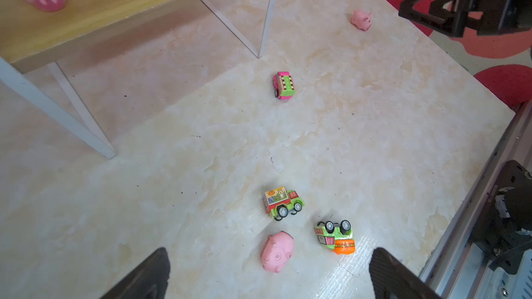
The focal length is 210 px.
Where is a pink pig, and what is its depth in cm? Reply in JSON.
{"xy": [278, 250], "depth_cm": 25.1}
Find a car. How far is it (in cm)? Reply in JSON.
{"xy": [334, 234], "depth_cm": 27.1}
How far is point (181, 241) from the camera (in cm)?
26.3
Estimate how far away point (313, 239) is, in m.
0.290
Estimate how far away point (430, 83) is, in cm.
45.6
